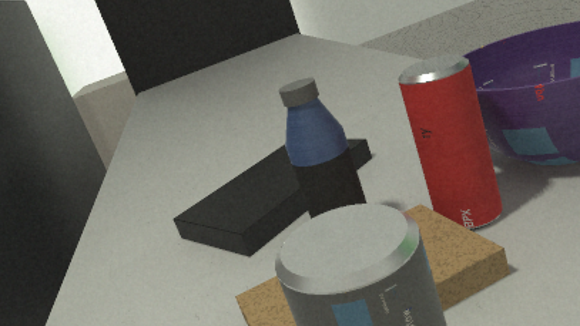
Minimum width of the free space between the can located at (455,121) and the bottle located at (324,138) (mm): 51
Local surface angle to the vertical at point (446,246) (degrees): 90
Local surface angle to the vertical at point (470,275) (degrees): 1
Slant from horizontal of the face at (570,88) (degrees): 89
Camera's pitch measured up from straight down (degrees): 70
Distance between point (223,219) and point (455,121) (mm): 254
